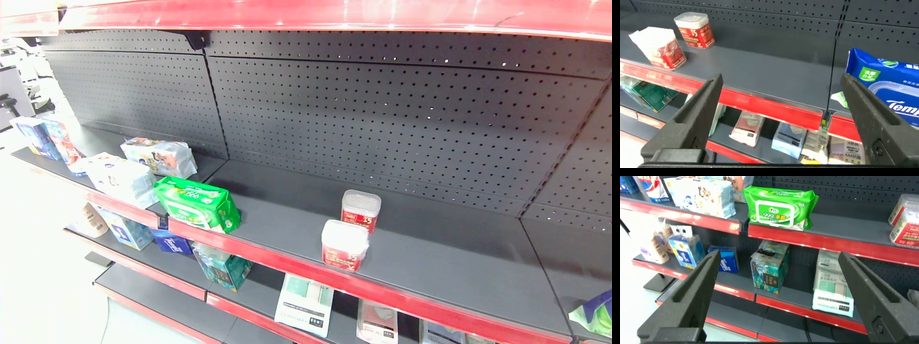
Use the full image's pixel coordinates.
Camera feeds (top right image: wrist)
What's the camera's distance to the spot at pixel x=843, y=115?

Looking through the camera, the spot at pixel x=843, y=115 is about 26.6cm away.

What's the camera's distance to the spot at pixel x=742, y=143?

Looking through the camera, the spot at pixel x=742, y=143 is about 66.6cm away.

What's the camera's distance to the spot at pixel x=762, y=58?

Looking through the camera, the spot at pixel x=762, y=58 is about 40.6cm away.

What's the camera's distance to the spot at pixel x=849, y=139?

Looking through the camera, the spot at pixel x=849, y=139 is about 27.3cm away.

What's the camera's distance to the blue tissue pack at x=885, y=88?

Looking through the camera, the blue tissue pack at x=885, y=88 is about 21.2cm away.

